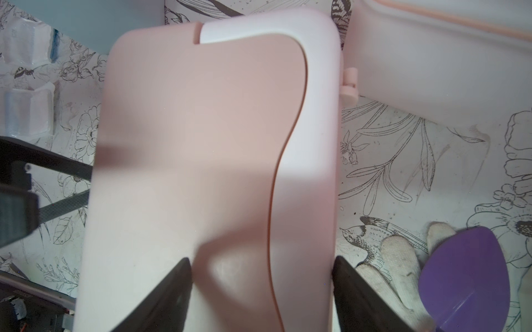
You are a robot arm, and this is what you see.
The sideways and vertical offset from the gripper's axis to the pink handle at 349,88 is 4.3 cm to the right and 7.7 cm up.
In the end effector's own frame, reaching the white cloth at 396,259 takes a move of 14.5 cm to the right, 8.9 cm down and 7.6 cm forward.
